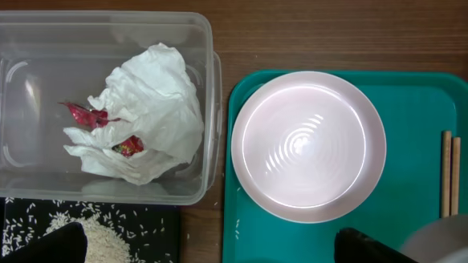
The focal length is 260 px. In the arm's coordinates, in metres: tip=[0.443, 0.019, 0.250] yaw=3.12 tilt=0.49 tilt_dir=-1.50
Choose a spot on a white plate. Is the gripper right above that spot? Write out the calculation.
White plate: at (308, 141)
Where the gripper would land: (220, 177)
Error right in the picture ≈ 0.111 m
Error up in the picture ≈ 0.047 m
Picture right, in the arm's axes = (cos(yaw), sin(yaw)) = (cos(3.12), sin(3.12)) = (-1.000, 0.022)
Picture up, in the arm's axes = (-sin(yaw), cos(yaw)) = (-0.022, -1.000)
Move = error right × picture right + error up × picture up = 0.111 × (-1.000, 0.022) + 0.047 × (-0.022, -1.000) = (-0.112, -0.045) m
Goal = tip + move = (0.443, 0.019) + (-0.112, -0.045) = (0.331, -0.026) m
Length of the move = √((-0.112)² + (-0.045)²) = 0.121 m
Lined up (within 0.02 m)? 0.121 ≥ 0.02, so no
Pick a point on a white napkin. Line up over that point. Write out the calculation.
White napkin: at (148, 97)
Where the gripper would land: (220, 177)
Error right in the picture ≈ -0.091 m
Error up in the picture ≈ 0.100 m
Picture right, in the arm's axes = (cos(yaw), sin(yaw)) = (cos(3.12), sin(3.12)) = (-1.000, 0.022)
Picture up, in the arm's axes = (-sin(yaw), cos(yaw)) = (-0.022, -1.000)
Move = error right × picture right + error up × picture up = -0.091 × (-1.000, 0.022) + 0.100 × (-0.022, -1.000) = (0.089, -0.102) m
Goal = tip + move = (0.443, 0.019) + (0.089, -0.102) = (0.532, -0.083) m
Length of the move = √(0.089² + (-0.102)²) = 0.135 m
Lined up already (within 0.02 m)? 0.135 ≥ 0.02, so no
